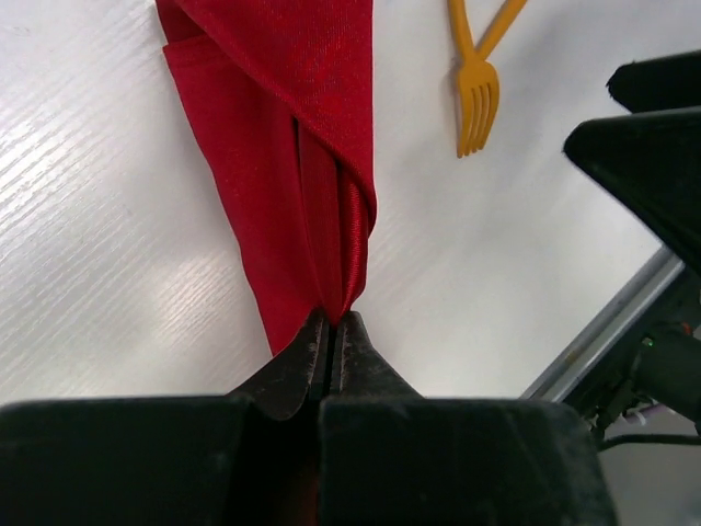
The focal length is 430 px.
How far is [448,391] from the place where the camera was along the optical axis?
0.297 m

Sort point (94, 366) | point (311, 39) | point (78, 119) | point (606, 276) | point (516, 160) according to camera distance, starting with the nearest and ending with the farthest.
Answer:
point (311, 39), point (78, 119), point (94, 366), point (516, 160), point (606, 276)

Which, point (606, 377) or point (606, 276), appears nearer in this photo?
point (606, 276)

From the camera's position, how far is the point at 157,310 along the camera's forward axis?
0.628 feet

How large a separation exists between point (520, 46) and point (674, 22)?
0.422ft

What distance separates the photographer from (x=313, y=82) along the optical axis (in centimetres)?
12.1

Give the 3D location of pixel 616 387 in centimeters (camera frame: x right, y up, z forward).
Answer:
(23.3, -10.5, 37.7)

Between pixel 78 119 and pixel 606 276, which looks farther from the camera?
pixel 606 276

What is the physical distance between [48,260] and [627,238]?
1.207 ft

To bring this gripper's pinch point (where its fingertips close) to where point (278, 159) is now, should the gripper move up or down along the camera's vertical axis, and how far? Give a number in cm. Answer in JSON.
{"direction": "up", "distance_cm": 5.5}

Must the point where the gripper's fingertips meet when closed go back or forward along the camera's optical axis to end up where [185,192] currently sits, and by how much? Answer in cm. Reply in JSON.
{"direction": "forward", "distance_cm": 3.0}

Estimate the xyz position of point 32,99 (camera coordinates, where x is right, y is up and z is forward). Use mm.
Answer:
(-112, 59, 148)

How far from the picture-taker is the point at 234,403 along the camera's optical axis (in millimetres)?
37

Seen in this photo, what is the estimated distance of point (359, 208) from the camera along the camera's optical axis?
0.129 m

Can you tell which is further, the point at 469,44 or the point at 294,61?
the point at 469,44

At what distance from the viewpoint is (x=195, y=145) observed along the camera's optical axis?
0.176 m

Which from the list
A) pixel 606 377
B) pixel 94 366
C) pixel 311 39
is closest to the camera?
pixel 311 39

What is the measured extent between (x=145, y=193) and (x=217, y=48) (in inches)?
2.53

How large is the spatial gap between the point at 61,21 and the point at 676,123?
0.194 metres

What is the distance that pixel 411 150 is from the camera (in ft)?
0.723

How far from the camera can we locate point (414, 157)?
22.2 cm

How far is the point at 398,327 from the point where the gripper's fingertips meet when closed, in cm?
11.3

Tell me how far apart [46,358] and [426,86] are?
0.695 ft

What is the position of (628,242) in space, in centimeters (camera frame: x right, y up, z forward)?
(21.3, 2.1, 33.0)

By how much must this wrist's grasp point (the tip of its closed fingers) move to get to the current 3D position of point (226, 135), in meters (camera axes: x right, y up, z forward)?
(-0.042, 0.067, 0.012)

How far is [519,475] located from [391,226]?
20.4cm

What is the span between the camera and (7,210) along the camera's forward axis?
15.5 cm
